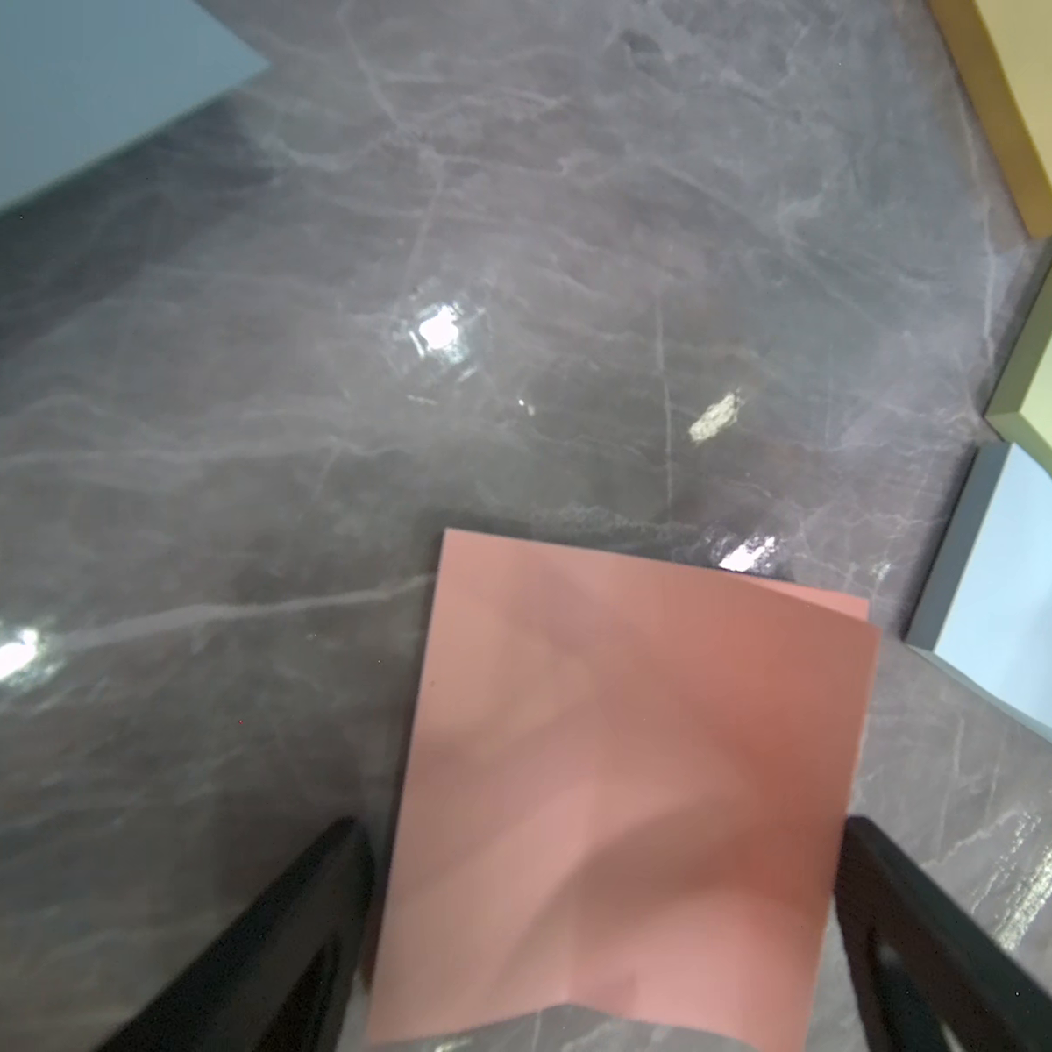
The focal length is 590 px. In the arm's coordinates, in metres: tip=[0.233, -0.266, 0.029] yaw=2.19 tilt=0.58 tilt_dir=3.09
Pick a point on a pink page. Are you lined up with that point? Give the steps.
Pink page: pixel (632, 764)
Going straight down, the gripper lands at: (587, 823)
Gap right in the picture: about 0.008 m
Gap up in the picture: about 0.009 m
Picture right, in the arm's axes = (cos(yaw), sin(yaw)) = (cos(2.19), sin(2.19)) = (-0.580, 0.814)
Picture up, in the arm's axes = (-sin(yaw), cos(yaw)) = (-0.814, -0.580)
Move = gap right * picture right + gap up * picture up = 0.008 * (-0.580, 0.814) + 0.009 * (-0.814, -0.580) = (-0.012, 0.001) m
Goal = tip + move = (0.233, -0.266) + (-0.012, 0.001) = (0.221, -0.265) m
Distance to move = sqrt((-0.012)^2 + 0.001^2) = 0.012 m
Lined up (within 0.02 m)? 0.012 < 0.02, so yes
